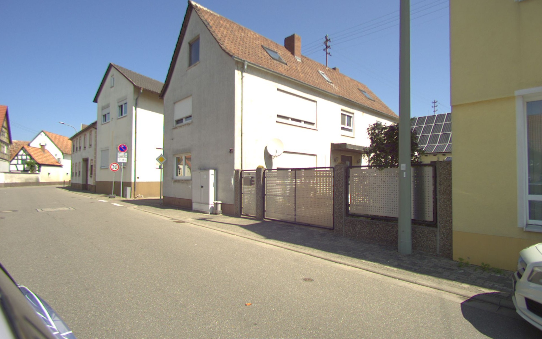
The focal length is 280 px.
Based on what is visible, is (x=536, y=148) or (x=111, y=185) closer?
(x=536, y=148)

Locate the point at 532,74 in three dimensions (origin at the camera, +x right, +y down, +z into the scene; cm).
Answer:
(424, -147, 450)

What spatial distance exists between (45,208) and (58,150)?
45.8m

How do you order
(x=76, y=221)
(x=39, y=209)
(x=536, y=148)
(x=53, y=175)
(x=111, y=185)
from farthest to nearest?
(x=53, y=175)
(x=111, y=185)
(x=39, y=209)
(x=76, y=221)
(x=536, y=148)

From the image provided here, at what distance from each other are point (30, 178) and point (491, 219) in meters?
54.1

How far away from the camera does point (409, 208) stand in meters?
5.58

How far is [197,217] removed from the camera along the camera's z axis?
11088 mm

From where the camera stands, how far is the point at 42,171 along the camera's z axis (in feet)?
147

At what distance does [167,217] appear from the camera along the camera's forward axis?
10.8m

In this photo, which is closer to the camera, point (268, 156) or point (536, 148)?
point (536, 148)

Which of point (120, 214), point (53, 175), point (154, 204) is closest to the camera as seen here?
point (120, 214)

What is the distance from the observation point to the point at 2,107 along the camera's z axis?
39.4 metres

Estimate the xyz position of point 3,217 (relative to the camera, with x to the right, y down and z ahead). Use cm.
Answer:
(-971, 175, 1039)

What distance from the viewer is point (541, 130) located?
4.74m

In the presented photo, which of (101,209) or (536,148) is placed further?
(101,209)

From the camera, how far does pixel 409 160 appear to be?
18.5ft

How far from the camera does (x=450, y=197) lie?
5412mm

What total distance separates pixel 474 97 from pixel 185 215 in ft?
32.7

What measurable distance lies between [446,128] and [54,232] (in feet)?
113

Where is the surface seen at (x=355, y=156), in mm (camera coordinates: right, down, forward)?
(5349, -714, 16956)

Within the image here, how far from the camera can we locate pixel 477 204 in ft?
16.5

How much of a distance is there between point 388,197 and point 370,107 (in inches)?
524

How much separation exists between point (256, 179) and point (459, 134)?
5998 mm
